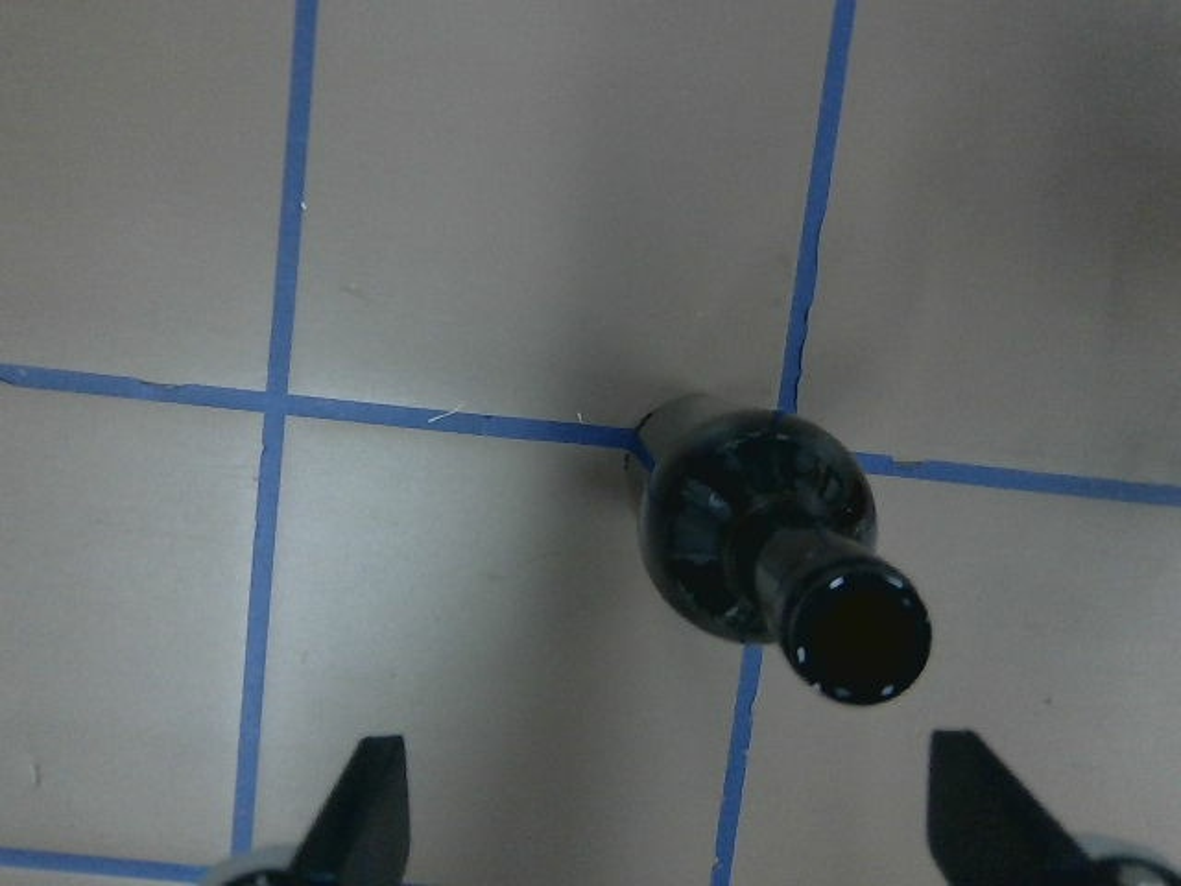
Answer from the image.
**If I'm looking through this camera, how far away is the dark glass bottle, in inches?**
8.9

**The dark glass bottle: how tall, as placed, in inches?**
9.9

